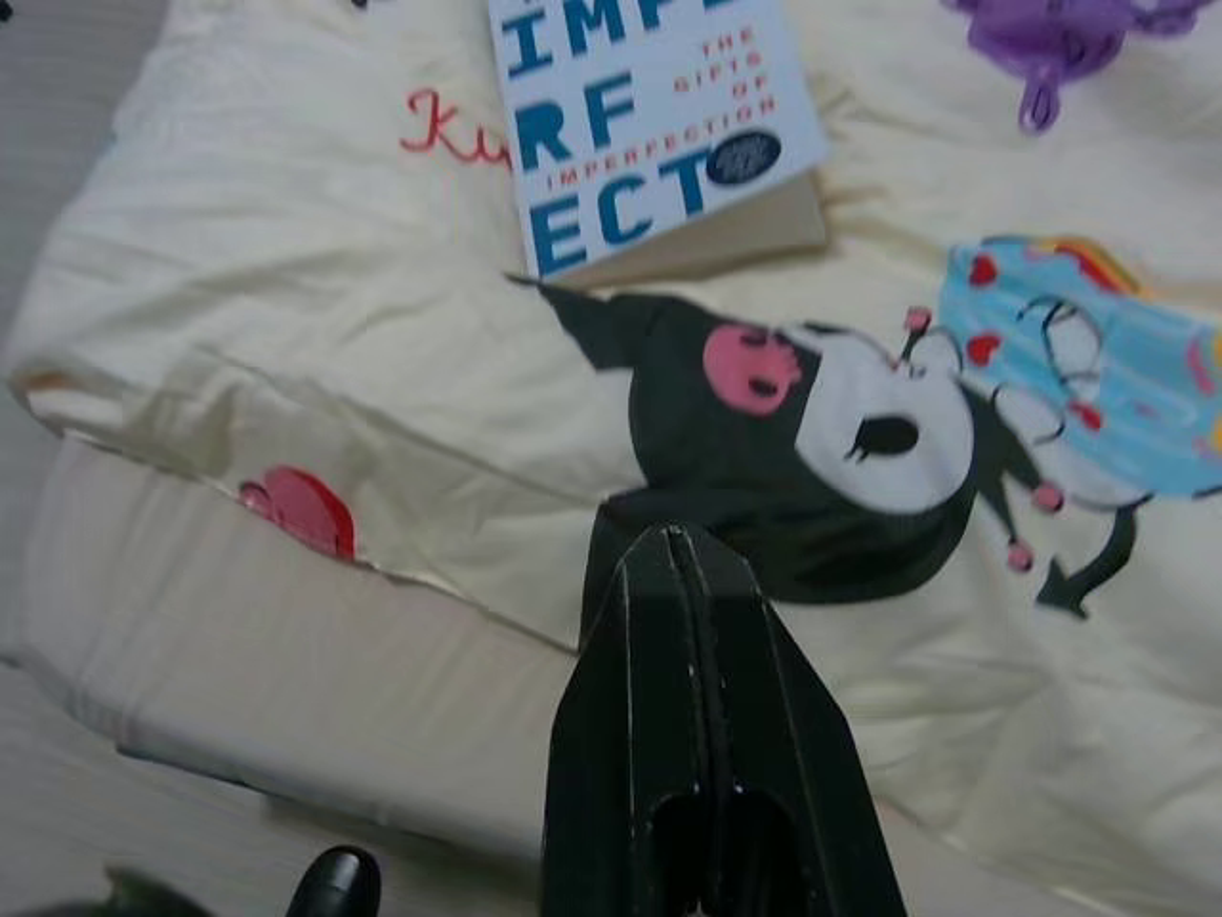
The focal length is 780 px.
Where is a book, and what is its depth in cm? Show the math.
Pixel: (638, 123)
Edges: (507, 147), (812, 106)
Size in pixels = √((812 - 507)² + (147 - 106)²) = 308 px
Actual size ≈ 14.5 cm
Depth = focal length × actual size / size in pixels = 780 × 14.5 / 308 = 36.7 cm
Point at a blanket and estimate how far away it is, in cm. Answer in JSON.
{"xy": [380, 365], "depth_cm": 30.0}
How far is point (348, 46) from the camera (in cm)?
39.2
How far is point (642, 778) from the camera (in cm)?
6.6
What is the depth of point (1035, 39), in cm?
36.4
